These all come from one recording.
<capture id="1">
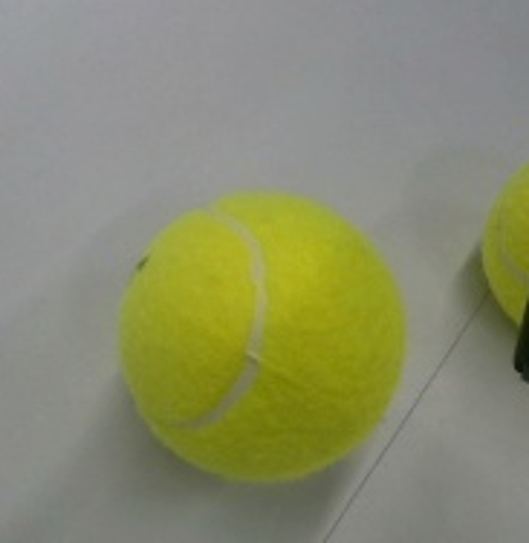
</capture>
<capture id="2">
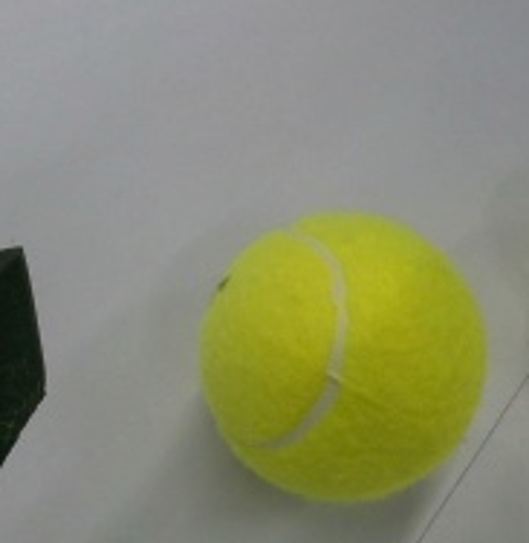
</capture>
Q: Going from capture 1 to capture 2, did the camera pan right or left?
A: left
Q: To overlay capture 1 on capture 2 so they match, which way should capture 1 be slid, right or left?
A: right
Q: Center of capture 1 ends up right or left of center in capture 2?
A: right
